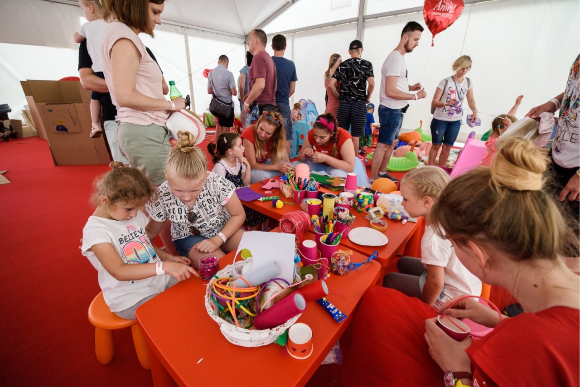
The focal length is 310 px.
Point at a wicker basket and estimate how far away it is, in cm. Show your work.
Position in the image: (242, 332)
Edges: (208, 284), (268, 343)
Apparent span = sqrt((268 - 208)^2 + (343 - 284)^2) = 84 px
True span: about 24.3 cm
Distance = focal length * true span / apparent span = 310 * 24.3 / 84 = 89.7 cm
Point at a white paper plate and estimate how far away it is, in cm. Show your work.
Position in the image: (368, 237)
Edges: (348, 233), (388, 240)
Apparent span = sqrt((388 - 348)^2 + (240 - 233)^2) = 41 px
True span: about 20.0 cm
Distance = focal length * true span / apparent span = 310 * 20.0 / 41 = 151.2 cm
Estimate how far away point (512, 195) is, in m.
0.829
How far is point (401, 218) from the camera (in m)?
1.731
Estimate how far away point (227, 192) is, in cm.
179.9
